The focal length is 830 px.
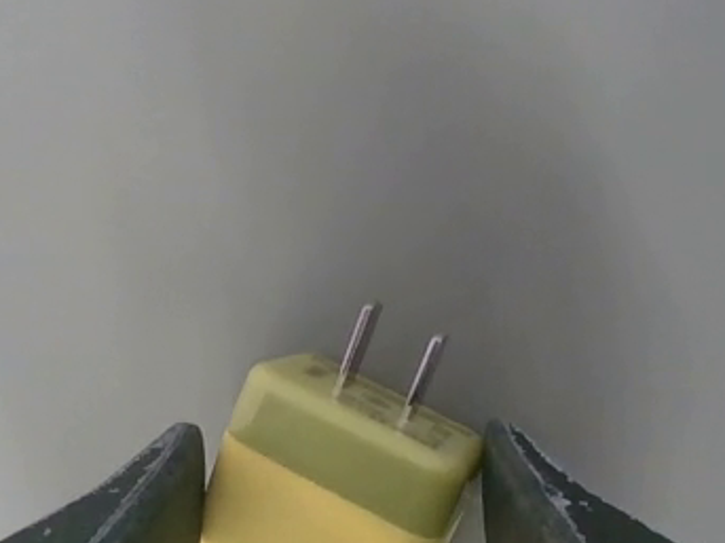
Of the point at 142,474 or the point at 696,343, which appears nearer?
the point at 142,474

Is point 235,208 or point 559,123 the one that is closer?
point 559,123

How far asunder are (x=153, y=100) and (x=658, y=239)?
0.342 feet

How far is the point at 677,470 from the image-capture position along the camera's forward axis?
139mm

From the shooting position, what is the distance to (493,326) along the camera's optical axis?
0.150 meters

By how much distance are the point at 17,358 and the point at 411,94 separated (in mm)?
106

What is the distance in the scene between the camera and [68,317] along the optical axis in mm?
182

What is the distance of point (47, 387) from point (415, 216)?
0.092 metres

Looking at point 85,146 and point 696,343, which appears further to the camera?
point 85,146

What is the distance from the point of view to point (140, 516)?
9.9 centimetres

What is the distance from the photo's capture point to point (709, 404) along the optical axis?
0.453 ft

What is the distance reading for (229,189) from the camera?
0.169 meters

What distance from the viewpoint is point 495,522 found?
0.437 feet

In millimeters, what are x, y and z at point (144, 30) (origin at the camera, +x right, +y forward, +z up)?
(-45, 176, 50)

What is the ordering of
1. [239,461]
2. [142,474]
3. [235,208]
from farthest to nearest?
[235,208], [239,461], [142,474]

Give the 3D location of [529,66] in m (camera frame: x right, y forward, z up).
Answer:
(0.030, 0.149, 0.036)

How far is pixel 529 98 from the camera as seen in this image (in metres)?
0.149

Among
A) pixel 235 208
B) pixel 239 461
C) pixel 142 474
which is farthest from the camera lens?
pixel 235 208

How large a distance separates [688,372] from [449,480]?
0.046 meters

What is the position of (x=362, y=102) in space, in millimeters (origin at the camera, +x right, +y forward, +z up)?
(0, 160, 32)

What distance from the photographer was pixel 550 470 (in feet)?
0.380

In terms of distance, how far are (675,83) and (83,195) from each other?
4.75 inches
